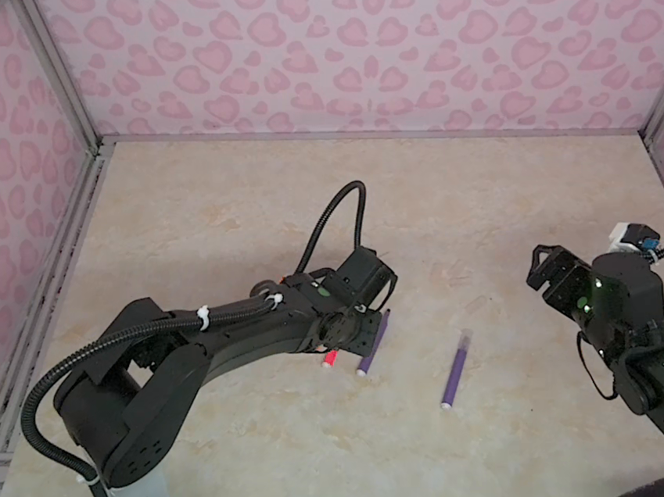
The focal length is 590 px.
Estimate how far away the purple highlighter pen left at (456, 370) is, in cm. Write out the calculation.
Edge pixels: (444, 410), (469, 331)
Actual size ≈ 13.3 cm
Size in pixels = √((469 − 444)² + (410 − 331)²) = 83 px
Distance from the camera = focal length × actual size ÷ size in pixels = 590 × 13.3 ÷ 83 = 94.5 cm
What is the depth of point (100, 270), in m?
1.038
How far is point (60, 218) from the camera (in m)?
1.156
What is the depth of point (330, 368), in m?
0.907
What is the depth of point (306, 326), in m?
0.626
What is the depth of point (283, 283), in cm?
65.7
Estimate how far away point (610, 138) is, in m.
1.240
